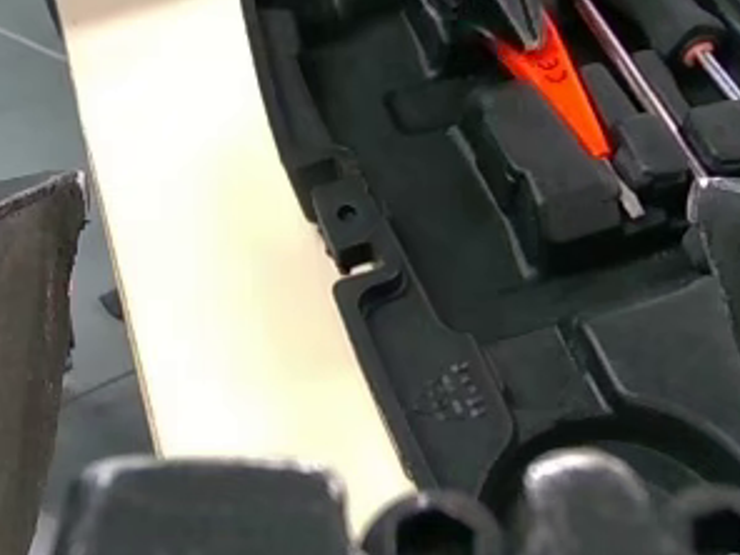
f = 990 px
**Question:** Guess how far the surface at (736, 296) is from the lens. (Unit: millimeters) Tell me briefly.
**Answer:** Seen from the camera, the surface at (736, 296) lies at a depth of 100 millimeters.

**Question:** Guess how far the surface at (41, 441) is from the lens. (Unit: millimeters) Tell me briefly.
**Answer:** Seen from the camera, the surface at (41, 441) lies at a depth of 86 millimeters.

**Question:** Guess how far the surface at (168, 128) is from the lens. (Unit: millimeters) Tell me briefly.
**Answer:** Seen from the camera, the surface at (168, 128) lies at a depth of 283 millimeters.

